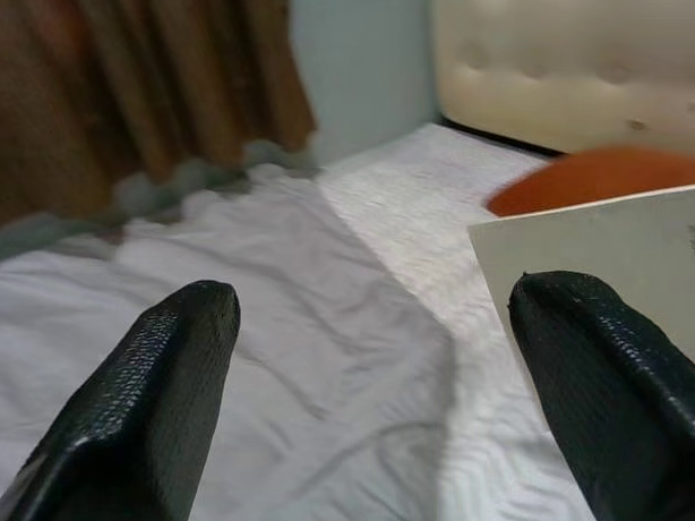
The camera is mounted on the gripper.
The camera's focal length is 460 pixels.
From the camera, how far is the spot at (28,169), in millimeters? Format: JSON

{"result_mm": 774}

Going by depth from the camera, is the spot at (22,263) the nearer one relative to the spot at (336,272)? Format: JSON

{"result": false}

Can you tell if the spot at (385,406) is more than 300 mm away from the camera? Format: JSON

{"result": true}

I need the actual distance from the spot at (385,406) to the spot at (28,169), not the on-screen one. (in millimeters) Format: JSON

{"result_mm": 739}

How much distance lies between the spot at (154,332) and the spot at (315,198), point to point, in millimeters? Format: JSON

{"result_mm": 854}

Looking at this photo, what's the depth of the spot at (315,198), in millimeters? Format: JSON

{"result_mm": 915}

